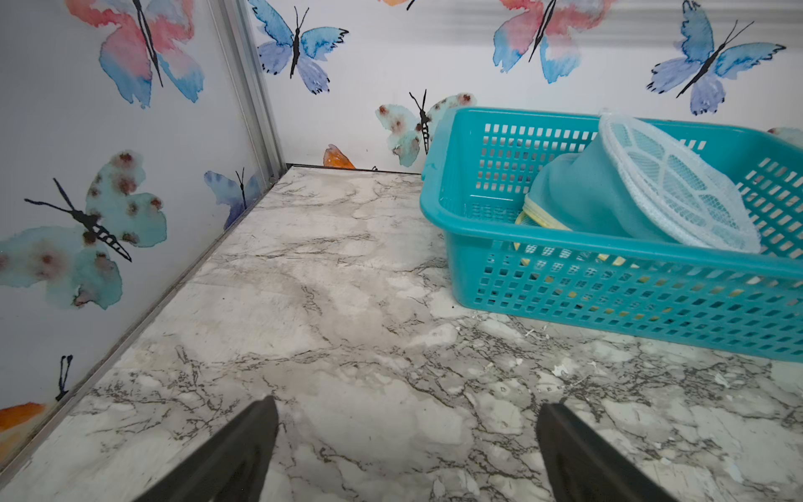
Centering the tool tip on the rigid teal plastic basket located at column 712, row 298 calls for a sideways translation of 19.4 cm right.
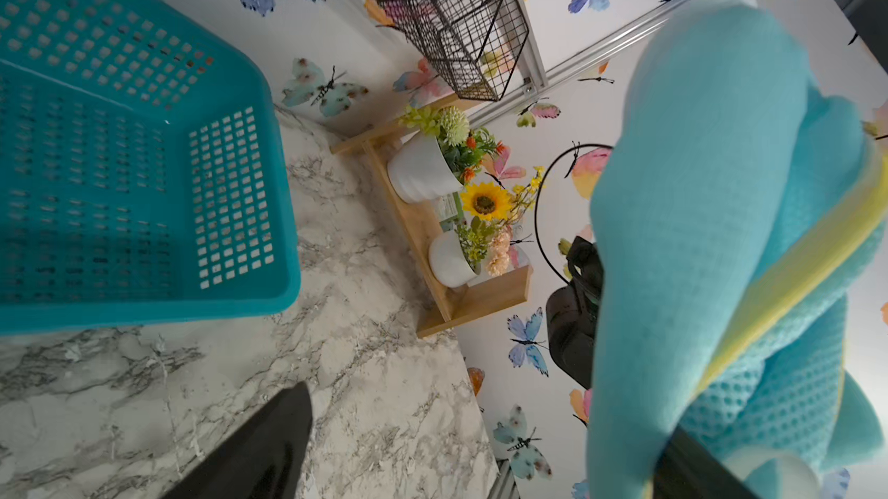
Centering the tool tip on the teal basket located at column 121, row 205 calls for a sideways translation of 29.7 cm left.
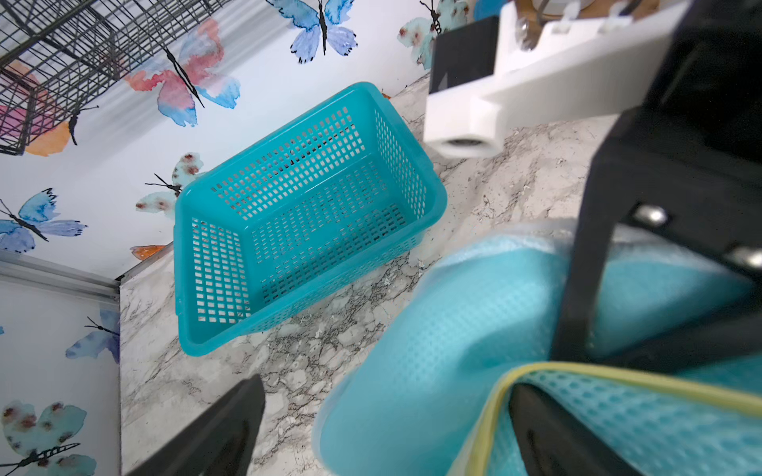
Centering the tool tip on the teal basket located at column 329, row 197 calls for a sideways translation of 9.7 cm left.
